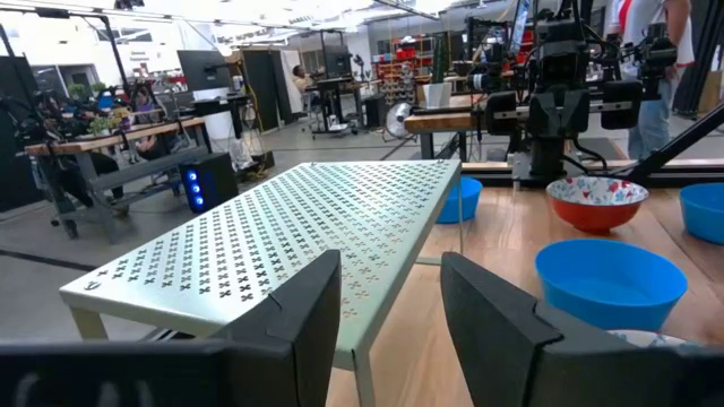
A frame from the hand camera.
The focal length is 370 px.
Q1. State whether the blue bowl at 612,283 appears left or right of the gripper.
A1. Right

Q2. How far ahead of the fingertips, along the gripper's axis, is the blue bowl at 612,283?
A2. 24.4 centimetres

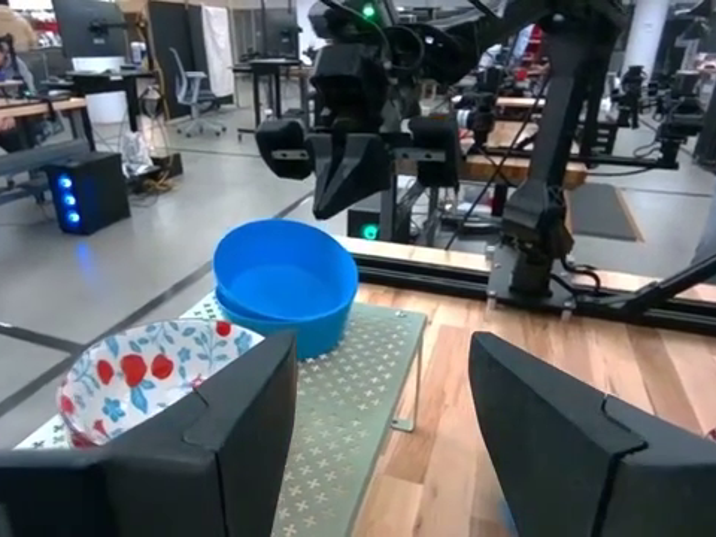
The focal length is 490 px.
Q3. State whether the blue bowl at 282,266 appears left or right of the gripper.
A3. Left

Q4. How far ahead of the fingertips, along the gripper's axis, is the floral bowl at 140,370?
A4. 16.2 centimetres

